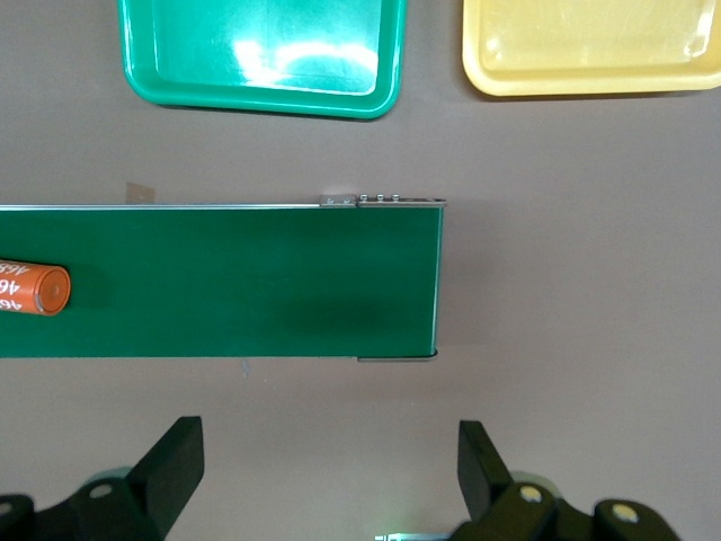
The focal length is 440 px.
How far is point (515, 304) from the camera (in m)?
0.494
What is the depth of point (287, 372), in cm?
52.0
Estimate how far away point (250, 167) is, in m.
0.446
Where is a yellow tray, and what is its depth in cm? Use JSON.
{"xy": [586, 82], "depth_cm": 40.3}
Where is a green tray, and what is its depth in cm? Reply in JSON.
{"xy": [270, 107], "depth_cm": 40.5}
